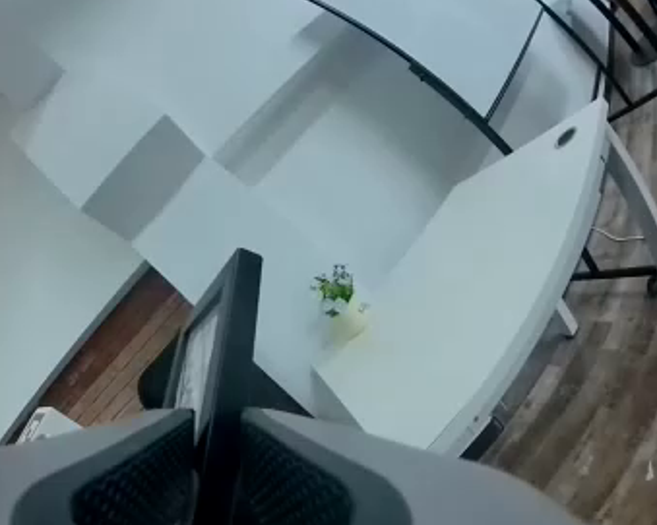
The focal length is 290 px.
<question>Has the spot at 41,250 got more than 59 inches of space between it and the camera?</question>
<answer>No.</answer>
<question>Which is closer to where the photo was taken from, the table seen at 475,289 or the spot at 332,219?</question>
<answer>table seen at 475,289</answer>
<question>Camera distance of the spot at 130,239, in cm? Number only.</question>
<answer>83.0</answer>
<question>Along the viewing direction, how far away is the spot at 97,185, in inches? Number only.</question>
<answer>26.8</answer>
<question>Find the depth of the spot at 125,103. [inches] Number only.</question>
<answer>28.4</answer>
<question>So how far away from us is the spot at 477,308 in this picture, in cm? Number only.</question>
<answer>48.5</answer>
